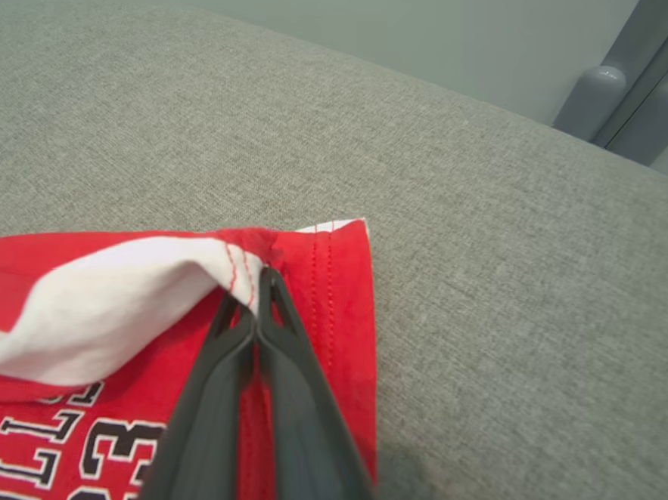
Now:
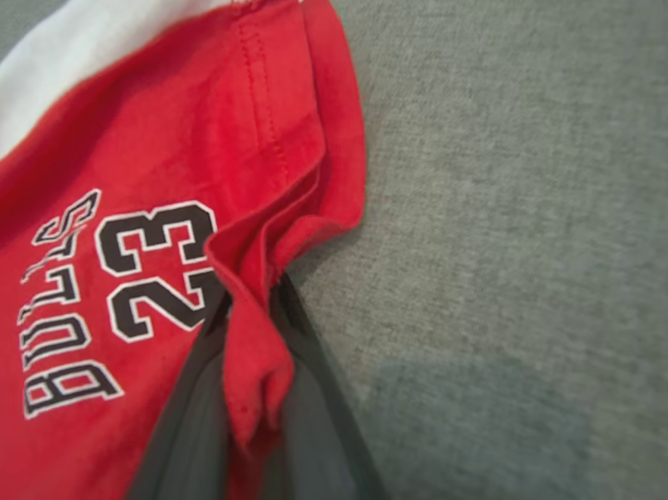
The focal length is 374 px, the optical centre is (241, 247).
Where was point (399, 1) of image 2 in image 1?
[431, 259]
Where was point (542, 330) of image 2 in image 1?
out of view
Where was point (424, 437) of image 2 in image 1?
out of view
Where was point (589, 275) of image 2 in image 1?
out of view
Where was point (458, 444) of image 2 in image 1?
out of view
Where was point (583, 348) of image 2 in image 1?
out of view
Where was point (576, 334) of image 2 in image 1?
out of view
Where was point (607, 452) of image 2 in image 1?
out of view
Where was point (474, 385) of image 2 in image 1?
out of view
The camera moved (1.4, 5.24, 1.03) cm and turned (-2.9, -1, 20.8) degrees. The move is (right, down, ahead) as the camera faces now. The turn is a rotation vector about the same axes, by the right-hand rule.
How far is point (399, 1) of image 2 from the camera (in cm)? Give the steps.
Same point in image 1: (431, 259)
Lens distortion: small
Without the rotation = (431, 259) rotated by (2.9, 1, -20.8) degrees = (428, 170)
Disparity in y = 170 − 1 = 169 px
Pixels from centre = 170 − 247 = -77 px
Depth = (focal length × move down − pixels from centre × move ahead) / disparity = (374 × 5.24 − (-77) × 1.03) / 169 = (1959.76 − (-79.31)) / 169 = 2039.07 / 169 = 12.1 cm
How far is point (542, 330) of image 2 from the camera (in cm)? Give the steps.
Same point in image 1: out of view, so can't triangulate
Estimated depth ≈ 7.1 cm
